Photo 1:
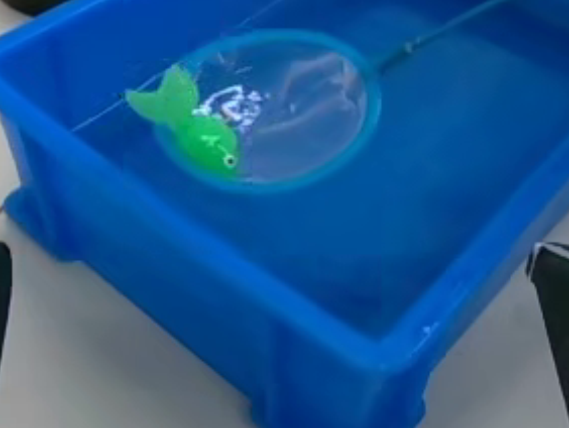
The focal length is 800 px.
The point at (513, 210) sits 9.4 inches from the camera.
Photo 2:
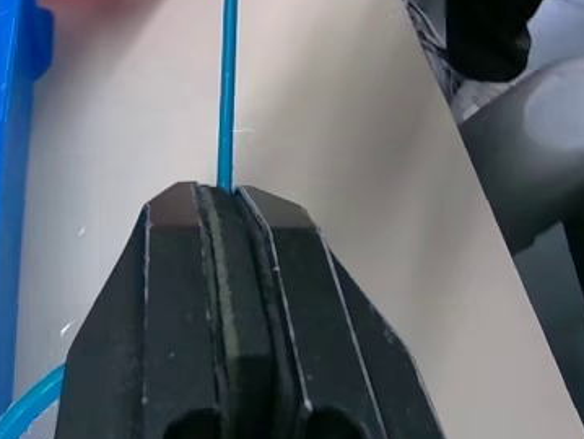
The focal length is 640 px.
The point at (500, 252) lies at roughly 11.7 inches from the camera.
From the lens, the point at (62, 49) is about 11.7 inches away.
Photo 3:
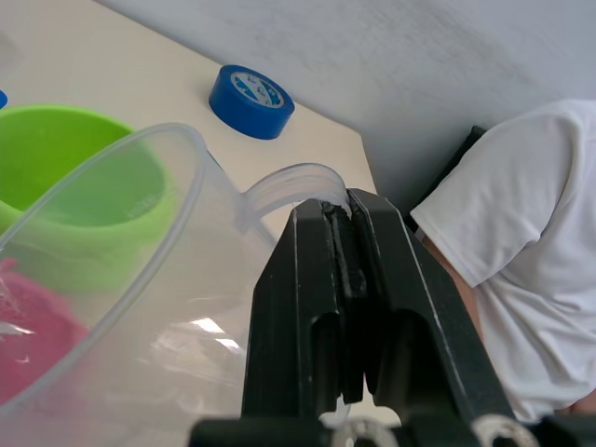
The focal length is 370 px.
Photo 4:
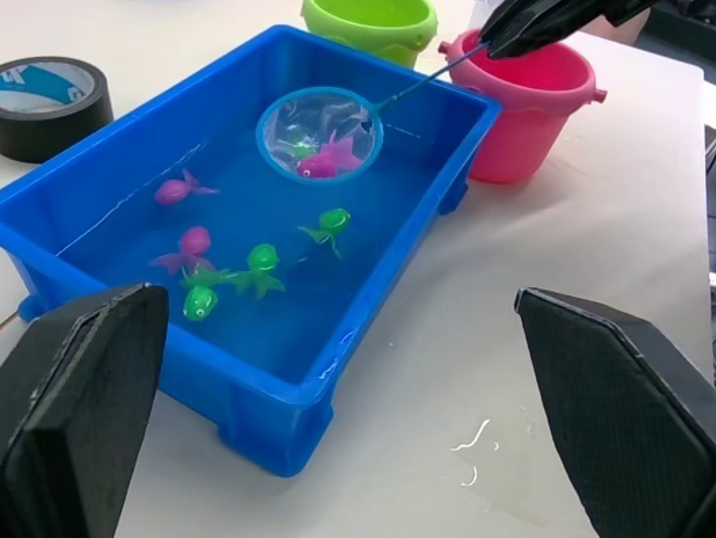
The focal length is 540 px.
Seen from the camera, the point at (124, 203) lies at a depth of 12.8 inches.
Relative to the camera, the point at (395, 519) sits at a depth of 9.8 inches.
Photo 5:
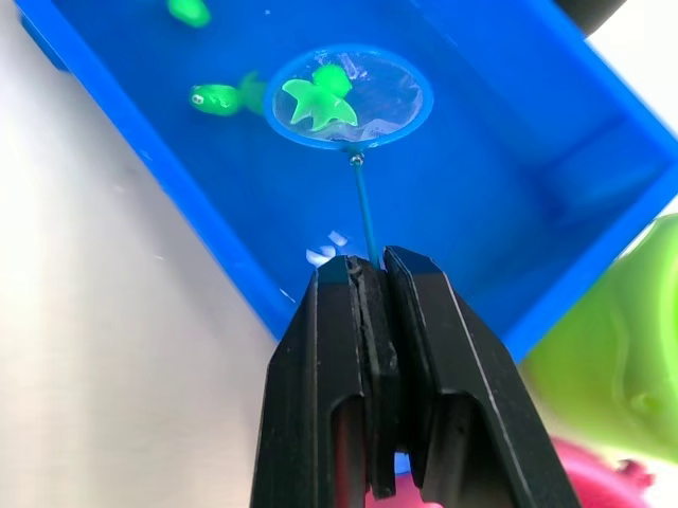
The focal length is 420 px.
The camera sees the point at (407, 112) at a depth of 7.0 inches.
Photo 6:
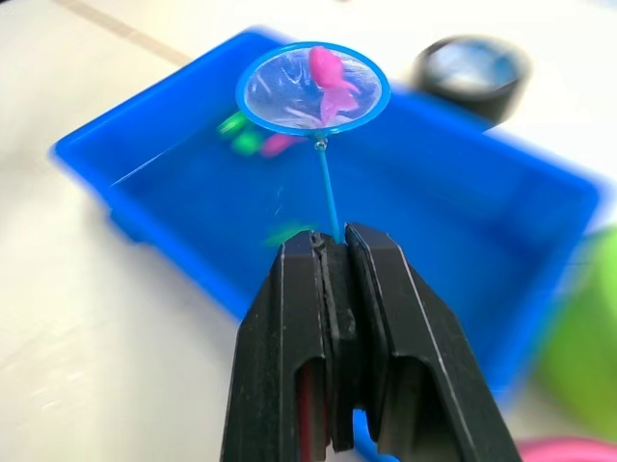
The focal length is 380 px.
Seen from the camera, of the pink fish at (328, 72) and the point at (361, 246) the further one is the pink fish at (328, 72).
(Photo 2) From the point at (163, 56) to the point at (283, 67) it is 2.5 inches.
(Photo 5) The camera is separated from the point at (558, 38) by 8.9 inches.
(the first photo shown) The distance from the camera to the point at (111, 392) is 10.7 inches.
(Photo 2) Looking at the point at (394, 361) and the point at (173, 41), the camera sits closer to the point at (394, 361).
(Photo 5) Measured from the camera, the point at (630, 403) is 7.3 inches away.
